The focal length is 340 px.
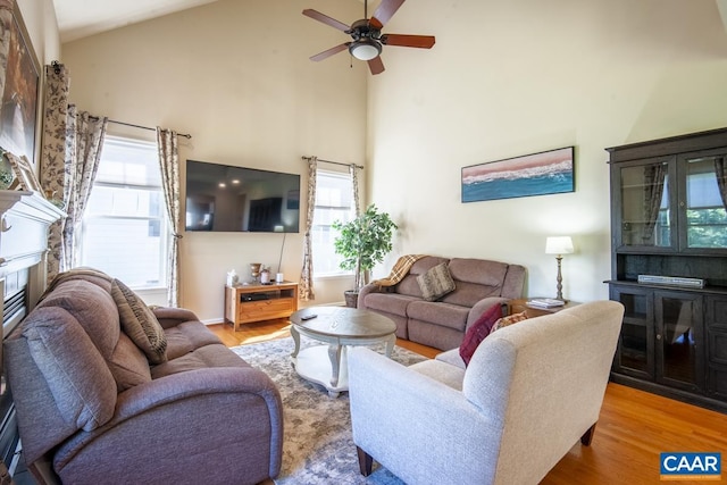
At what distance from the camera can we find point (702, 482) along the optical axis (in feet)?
5.94

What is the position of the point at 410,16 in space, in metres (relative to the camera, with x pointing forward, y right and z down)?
(5.49, 0.76, -3.63)

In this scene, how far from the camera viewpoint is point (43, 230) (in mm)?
2336

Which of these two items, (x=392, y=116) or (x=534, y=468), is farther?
(x=392, y=116)

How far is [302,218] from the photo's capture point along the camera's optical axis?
5543 mm

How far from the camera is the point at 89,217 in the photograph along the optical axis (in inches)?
155

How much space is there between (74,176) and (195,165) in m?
1.23

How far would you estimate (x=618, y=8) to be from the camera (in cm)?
335

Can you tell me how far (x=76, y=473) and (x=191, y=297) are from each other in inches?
136

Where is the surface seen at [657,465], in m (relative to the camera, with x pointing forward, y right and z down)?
(1.92, 1.65, 1.25)

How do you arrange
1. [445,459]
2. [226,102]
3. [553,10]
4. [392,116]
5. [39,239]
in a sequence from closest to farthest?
[445,459] < [39,239] < [553,10] < [226,102] < [392,116]

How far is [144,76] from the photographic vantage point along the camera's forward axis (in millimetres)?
4172

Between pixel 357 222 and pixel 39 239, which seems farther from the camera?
pixel 357 222

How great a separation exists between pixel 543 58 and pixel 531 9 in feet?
2.09

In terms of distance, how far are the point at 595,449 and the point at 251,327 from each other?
3930 millimetres

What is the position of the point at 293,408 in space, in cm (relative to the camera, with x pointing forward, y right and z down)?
(248, -51, 121)

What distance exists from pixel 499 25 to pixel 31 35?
462cm

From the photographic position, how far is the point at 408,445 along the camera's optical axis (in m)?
1.50

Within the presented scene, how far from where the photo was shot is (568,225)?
3.72m

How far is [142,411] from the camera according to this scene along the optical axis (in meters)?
1.41

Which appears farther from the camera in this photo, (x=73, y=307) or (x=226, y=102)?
(x=226, y=102)

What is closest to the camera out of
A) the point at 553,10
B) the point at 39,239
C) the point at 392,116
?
the point at 39,239

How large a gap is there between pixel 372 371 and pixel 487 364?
62 cm
